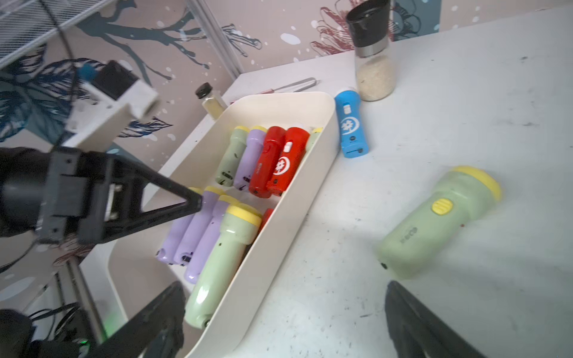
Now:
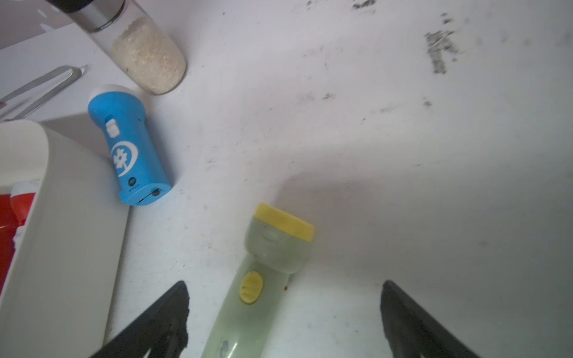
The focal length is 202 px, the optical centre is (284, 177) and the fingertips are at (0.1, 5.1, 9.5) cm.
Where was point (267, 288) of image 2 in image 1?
[454, 211]
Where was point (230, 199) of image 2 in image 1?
[412, 170]
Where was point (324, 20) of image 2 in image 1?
[539, 72]
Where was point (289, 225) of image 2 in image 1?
[485, 179]
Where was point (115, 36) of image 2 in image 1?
[363, 63]
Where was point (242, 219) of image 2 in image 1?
[420, 184]
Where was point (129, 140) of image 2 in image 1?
[355, 117]
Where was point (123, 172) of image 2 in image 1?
[347, 132]
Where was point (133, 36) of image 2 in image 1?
[378, 63]
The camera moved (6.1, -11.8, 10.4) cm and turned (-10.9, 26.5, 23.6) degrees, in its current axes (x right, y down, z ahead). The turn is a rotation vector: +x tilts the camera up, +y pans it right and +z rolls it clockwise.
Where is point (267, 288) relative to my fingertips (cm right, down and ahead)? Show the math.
Match in image 1: (454, 211)
Lens distortion: small
Corrected for the turn = (454, 211) rotated by (10.9, -26.5, -23.6) degrees = (328, 130)
Shift in y = 130 − 288 = -158 px
Pixels from centre = 130 − 177 = -47 px
Depth = (focal length × move down − pixels from centre × move ahead) / shift = (202 × (-11.8) − (-47) × 10.4) / (-158) = (-2383.6 − (-488.8)) / (-158) = -1894.8 / (-158) = 12.0 cm
Right of the camera ≈ -1.0 cm
Down from the camera ≈ 6.2 cm
From the fingertips = (right, down, depth) − fingertips = (-1.0, 6.2, 12.0) − (0.1, 5.1, 9.5) = (-1.1, 1.1, 2.5) cm
Is that point where the fingertips would close? no
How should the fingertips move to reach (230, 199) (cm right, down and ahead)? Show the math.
Match in image 1: (412, 170)
Lens distortion: small
Corrected for the turn = (412, 170) rotated by (10.9, -26.5, -23.6) degrees = (290, 107)
Shift in y = 107 − 199 = -92 px
Pixels from centre = 107 − 177 = -70 px
Depth = (focal length × move down − pixels from centre × move ahead) / shift = (202 × (-11.8) − (-70) × 10.4) / (-92) = (-2383.6 − (-728)) / (-92) = -1655.6 / (-92) = 18.0 cm
Right of the camera ≈ -4.8 cm
Down from the camera ≈ 1.8 cm
From the fingertips = (right, down, depth) − fingertips = (-4.8, 1.8, 18.0) − (0.1, 5.1, 9.5) = (-4.9, -3.3, 8.5) cm
Is that point where the fingertips would close? no
